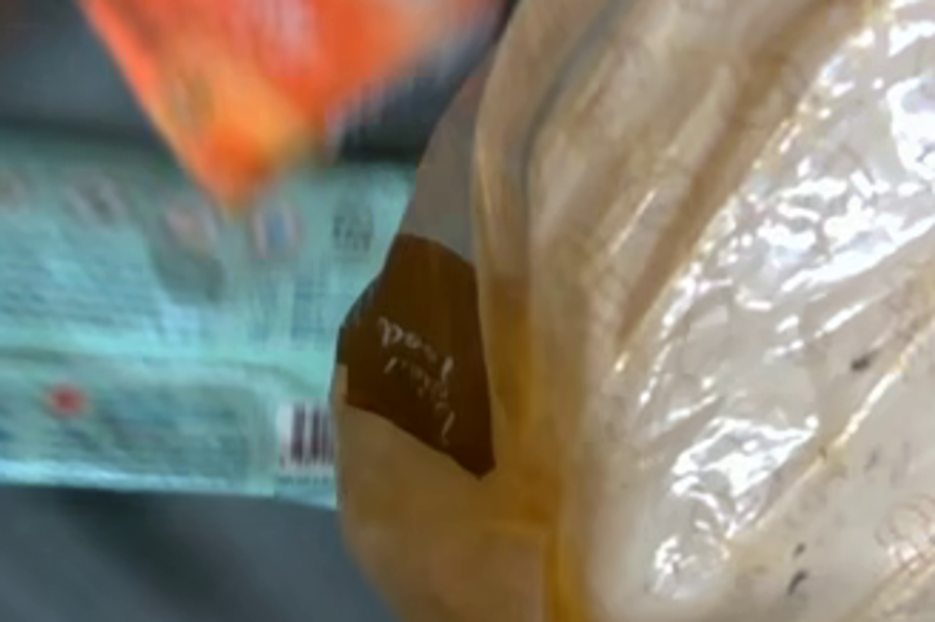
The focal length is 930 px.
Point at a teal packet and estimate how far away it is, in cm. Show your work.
Position in the image: (109, 323)
Edge pixels: (104, 490), (134, 149)
Apparent size = √((134 − 104)² + (490 − 149)²) = 342 px
Physical size ≈ 7.7 cm
Depth = focal length × physical size / apparent size = 930 × 7.7 / 342 = 20.9 cm
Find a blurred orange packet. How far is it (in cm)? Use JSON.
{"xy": [280, 9], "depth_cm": 18.7}
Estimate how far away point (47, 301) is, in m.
0.190
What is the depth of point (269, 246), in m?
0.199
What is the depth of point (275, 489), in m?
0.204
